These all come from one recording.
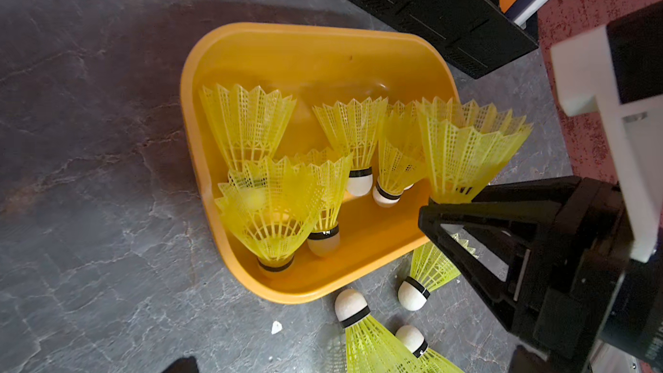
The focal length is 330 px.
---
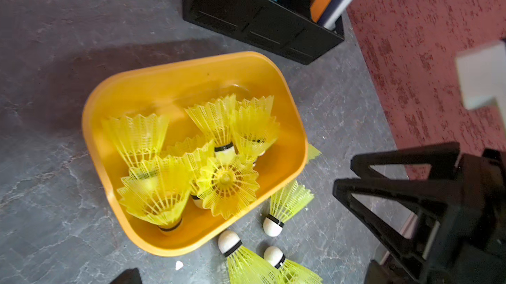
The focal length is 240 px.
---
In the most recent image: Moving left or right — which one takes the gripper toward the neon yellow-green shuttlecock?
Left
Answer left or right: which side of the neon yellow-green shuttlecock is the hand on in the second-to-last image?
Left
